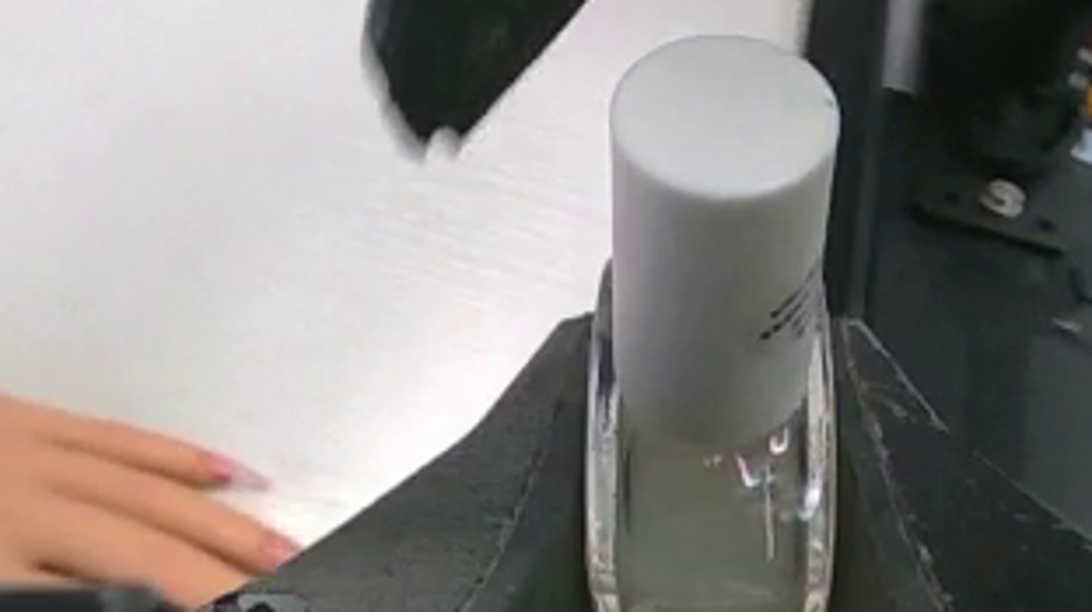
- Trimming one side off the image so that the white cap seen at [719, 120] stays in, which side goes, the right or left?
- left
- If the bottle seen at [712, 354] were knocked straight sideways toward the closer of the photo's left and right edges, which edge would it head for, left or right?
- right
